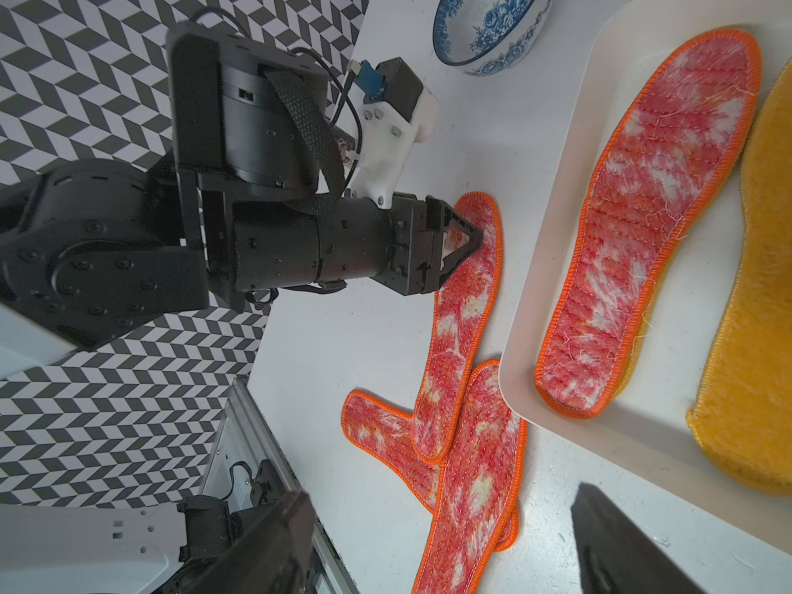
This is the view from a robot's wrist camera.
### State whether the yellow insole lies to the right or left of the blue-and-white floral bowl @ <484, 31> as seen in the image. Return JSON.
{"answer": "right"}

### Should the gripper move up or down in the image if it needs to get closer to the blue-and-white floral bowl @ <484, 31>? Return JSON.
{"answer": "up"}

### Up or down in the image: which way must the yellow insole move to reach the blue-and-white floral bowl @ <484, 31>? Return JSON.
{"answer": "up"}

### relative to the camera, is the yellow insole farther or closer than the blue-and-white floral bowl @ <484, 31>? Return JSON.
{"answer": "closer"}

